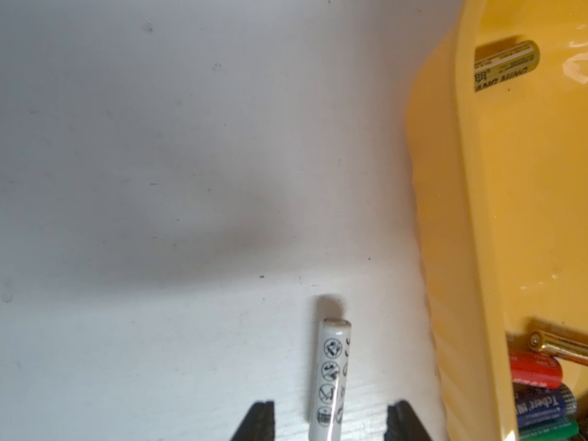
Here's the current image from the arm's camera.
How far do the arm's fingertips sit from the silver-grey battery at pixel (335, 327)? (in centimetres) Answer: roughly 5.0 centimetres
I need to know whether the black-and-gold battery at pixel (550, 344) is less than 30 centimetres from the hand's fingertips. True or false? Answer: true
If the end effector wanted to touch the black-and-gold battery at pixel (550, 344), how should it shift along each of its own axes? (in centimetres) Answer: 10.5 centimetres right / 3.6 centimetres down / 6.0 centimetres forward
